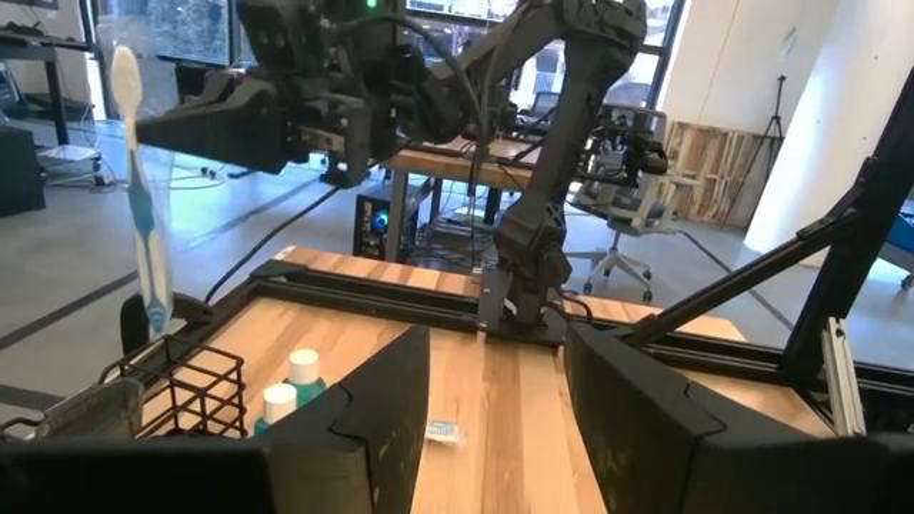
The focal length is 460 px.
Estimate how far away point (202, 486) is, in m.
0.035
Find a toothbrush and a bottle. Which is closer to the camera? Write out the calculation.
Toothbrush: pixel (153, 271), depth ≈ 29.2 cm
Bottle: pixel (306, 379), depth ≈ 36.6 cm
Comparison: 29.2 < 36.6
Closer: toothbrush
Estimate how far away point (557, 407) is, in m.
0.497
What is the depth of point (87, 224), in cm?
279.7
